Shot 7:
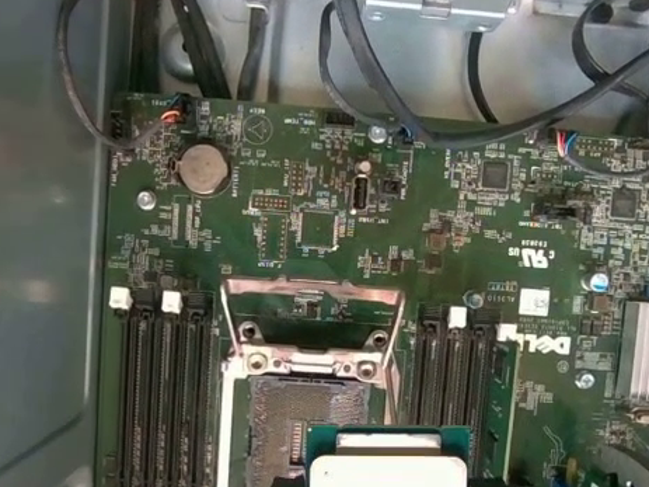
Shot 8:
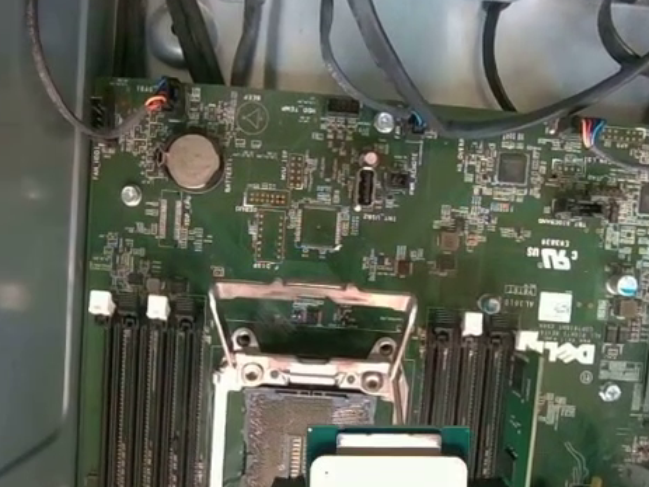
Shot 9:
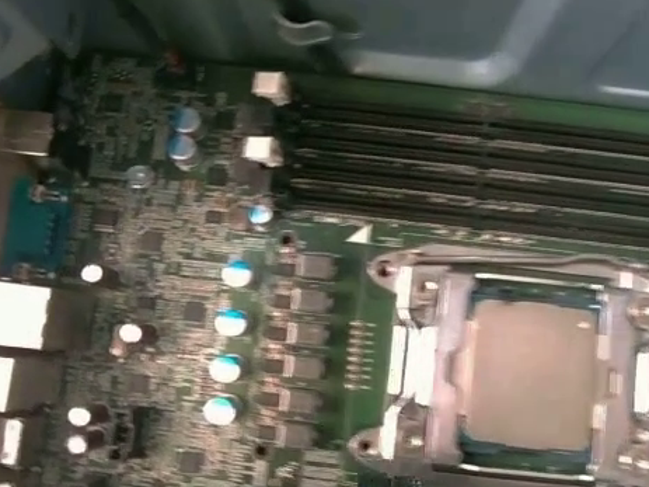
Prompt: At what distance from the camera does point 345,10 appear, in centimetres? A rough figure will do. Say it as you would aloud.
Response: Seventeen centimetres

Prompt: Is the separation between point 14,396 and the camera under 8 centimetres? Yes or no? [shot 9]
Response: No

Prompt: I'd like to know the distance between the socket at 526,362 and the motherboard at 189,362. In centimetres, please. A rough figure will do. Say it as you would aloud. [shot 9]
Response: Eleven centimetres

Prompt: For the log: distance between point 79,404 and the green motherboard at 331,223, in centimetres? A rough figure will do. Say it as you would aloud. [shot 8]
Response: Twelve centimetres

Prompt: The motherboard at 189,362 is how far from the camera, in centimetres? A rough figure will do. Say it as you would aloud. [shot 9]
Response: Eighteen centimetres

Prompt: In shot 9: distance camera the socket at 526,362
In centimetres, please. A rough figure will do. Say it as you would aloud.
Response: Sixteen centimetres

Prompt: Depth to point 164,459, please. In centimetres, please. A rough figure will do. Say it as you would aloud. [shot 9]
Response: Seventeen centimetres

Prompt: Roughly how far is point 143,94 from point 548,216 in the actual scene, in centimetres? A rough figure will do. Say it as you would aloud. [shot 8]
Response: Seventeen centimetres

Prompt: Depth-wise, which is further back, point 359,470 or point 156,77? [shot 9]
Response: Point 156,77

